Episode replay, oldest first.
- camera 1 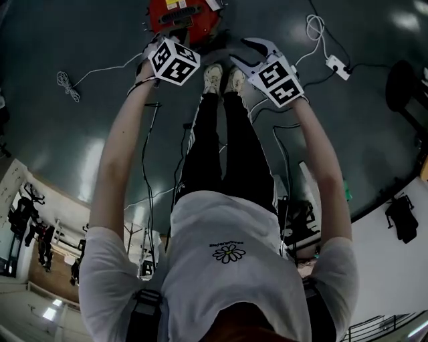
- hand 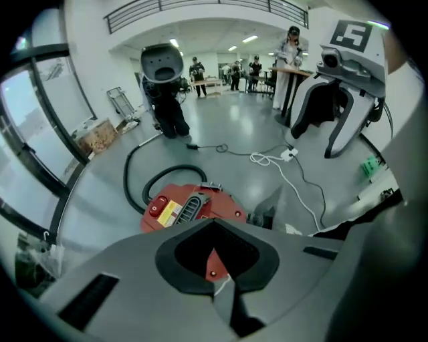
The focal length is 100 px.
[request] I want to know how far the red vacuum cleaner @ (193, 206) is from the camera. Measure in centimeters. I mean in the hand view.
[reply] Depth: 19.0 centimeters.
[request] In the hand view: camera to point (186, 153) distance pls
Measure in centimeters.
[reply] 100.9 centimeters, roughly.
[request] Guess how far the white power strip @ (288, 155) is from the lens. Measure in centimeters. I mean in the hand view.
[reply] About 81.5 centimeters.
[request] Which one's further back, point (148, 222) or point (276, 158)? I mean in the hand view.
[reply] Point (276, 158) is the farther one.
